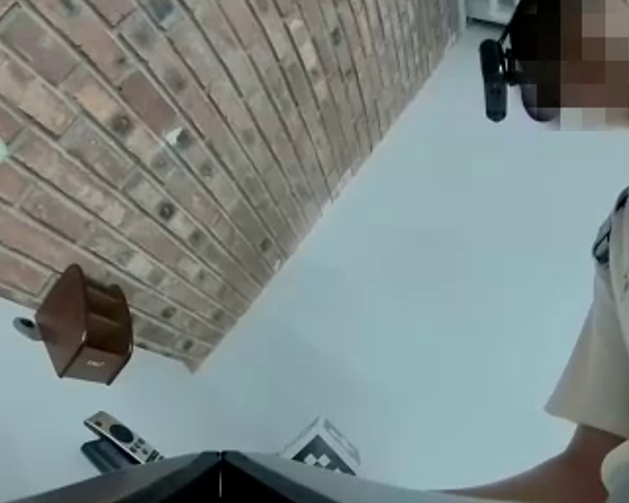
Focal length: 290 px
[request] camera to the surface at column 396, row 177 distance pls
Give it in inches.
[reply] approximately 39.4 inches
[request] what is the distance from camera to the surface at column 416, row 249 minus the distance to the surface at column 189, row 280
Give it in inches.
[reply] approximately 9.1 inches
[request] Tell me if the surface at column 228, row 210 is beyond 20 inches from the camera. Answer yes or no.
[reply] yes
[request] Which of the surface at column 445, row 341 or the surface at column 457, row 437 is the shorter distance from the camera?
[reply] the surface at column 457, row 437
[request] Work out how far the surface at column 71, row 171 is from the camera's viewpoint. Give it in inches.
[reply] approximately 13.8 inches
[request] Now find how far the surface at column 416, row 249 is from the surface at column 228, row 210. Give it in inches.
[reply] approximately 20.8 inches
